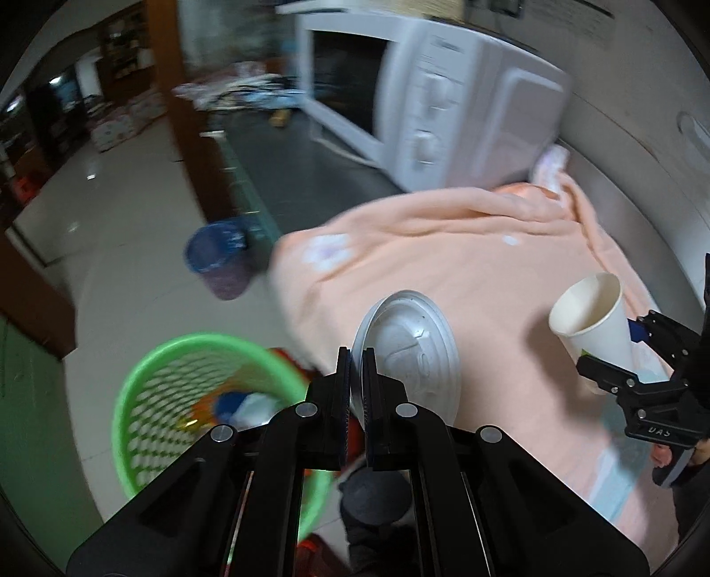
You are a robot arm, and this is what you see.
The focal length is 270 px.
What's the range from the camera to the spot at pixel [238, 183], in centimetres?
51.0 centimetres
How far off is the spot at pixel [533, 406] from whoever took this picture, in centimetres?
21.7 centimetres
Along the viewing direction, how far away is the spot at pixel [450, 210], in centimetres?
31.2 centimetres
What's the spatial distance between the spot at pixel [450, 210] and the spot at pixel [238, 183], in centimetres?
43.2 centimetres
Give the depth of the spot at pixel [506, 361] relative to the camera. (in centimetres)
24.4 centimetres
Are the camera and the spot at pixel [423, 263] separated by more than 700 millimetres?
nope
